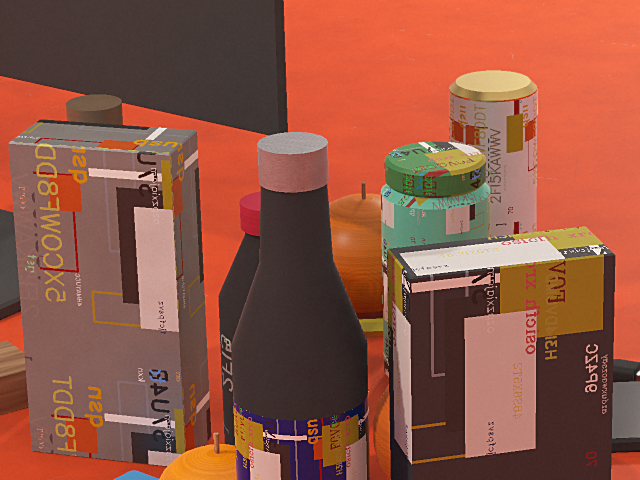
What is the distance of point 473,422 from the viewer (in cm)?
101.2

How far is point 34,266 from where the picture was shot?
1207 mm

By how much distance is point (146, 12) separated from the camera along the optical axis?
51.91 inches

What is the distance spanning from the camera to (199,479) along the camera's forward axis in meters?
1.089

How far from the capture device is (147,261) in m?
1.186

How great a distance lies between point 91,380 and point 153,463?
0.180 feet

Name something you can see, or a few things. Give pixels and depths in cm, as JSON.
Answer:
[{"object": "bottle", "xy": [298, 333], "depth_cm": 99.7}]

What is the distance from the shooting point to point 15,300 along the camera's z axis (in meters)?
1.427

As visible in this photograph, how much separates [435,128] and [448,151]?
0.468 metres

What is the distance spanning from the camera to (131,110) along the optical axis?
181.5cm

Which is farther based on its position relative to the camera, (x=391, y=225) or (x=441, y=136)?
(x=441, y=136)

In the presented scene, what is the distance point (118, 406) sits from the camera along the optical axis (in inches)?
48.08

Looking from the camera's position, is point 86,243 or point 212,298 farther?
point 212,298

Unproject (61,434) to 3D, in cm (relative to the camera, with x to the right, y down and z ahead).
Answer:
(-13.7, 10.3, 123.8)

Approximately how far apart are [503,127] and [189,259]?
266 millimetres

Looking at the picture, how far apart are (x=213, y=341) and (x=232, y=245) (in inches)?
6.29

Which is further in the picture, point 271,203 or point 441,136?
point 441,136

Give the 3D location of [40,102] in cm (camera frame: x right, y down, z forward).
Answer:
(-22.1, -10.9, 184.1)
